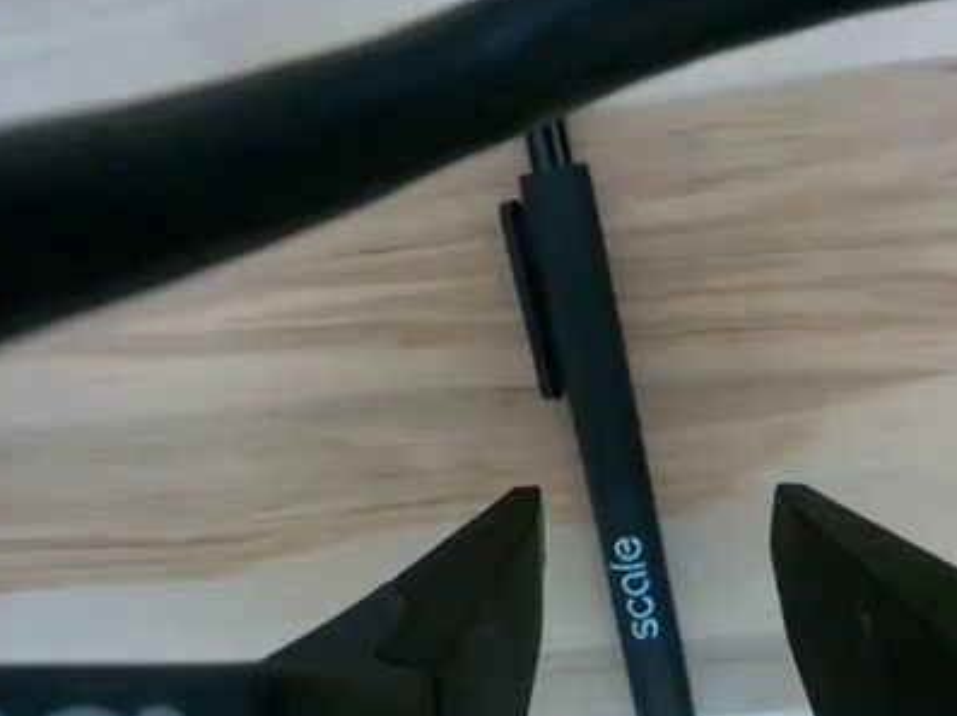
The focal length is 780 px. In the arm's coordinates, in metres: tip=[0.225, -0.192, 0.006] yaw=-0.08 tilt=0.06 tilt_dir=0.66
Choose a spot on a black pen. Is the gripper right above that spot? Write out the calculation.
Black pen: at (611, 512)
Going straight down, the gripper lands at: (656, 482)
Error right in the image ~ -0.008 m
Error up in the image ~ -0.005 m
Image right, in the arm's axes = (cos(yaw), sin(yaw)) = (cos(-0.08), sin(-0.08)) = (0.997, -0.080)
Image up, in the arm's axes = (-sin(yaw), cos(yaw)) = (0.080, 0.997)
Move = error right * image right + error up * image up = -0.008 * (0.997, -0.080) + (-0.005) * (0.080, 0.997) = (-0.008, -0.004) m
Goal = tip + move = (0.225, -0.192) + (-0.008, -0.004) = (0.217, -0.196) m
Distance to move = sqrt((-0.008)**2 + (-0.004)**2) = 0.009 m
Lined up (within 0.02 m)? 0.009 < 0.02, so yes
